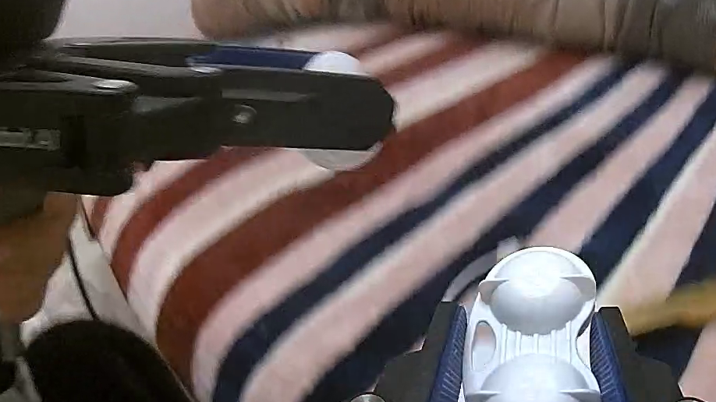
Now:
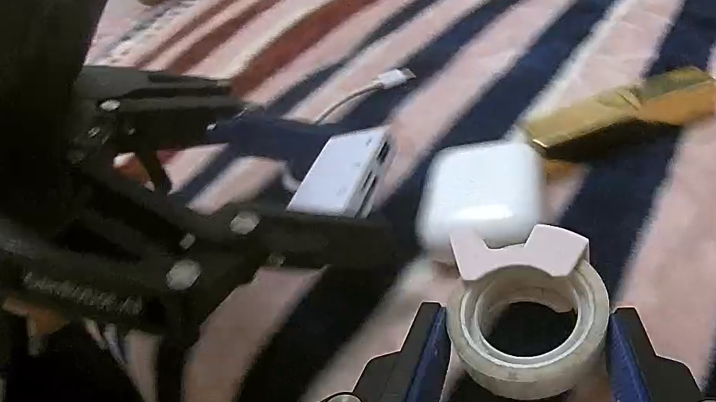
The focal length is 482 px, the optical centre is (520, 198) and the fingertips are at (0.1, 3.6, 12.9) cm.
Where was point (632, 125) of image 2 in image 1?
[671, 325]
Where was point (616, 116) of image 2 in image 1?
[663, 320]
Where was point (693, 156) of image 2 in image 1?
[707, 350]
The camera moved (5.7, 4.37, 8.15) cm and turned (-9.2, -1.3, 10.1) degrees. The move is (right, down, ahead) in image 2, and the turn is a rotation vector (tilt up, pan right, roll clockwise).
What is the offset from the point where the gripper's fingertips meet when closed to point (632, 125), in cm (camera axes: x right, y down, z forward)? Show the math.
In image 1: (671, 325)
Lens distortion: too large to triangulate
Depth by eye ≈ 19.0 cm
Right of the camera = (x - centre x) * depth / focal length = (632 - 520) * 19.0 / 482 = 4.4 cm
Down from the camera = (y - centre y) * depth / focal length = (125 - 198) * 19.0 / 482 = -2.9 cm
From the fingertips = (right, down, depth) - fingertips = (4.4, -2.9, 19.0) - (0.1, 3.6, 12.9) = (4.3, -6.5, 6.1) cm
Between the fingers? no
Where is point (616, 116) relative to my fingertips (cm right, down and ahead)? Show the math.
In image 1: (663, 320)
Lens distortion: too large to triangulate
Depth by eye ≈ 18.6 cm
Right of the camera = (x - centre x) * depth / focal length = (616 - 520) * 18.6 / 482 = 3.7 cm
Down from the camera = (y - centre y) * depth / focal length = (116 - 198) * 18.6 / 482 = -3.2 cm
From the fingertips = (right, down, depth) - fingertips = (3.7, -3.2, 18.6) - (0.1, 3.6, 12.9) = (3.6, -6.8, 5.7) cm
Between the fingers? no
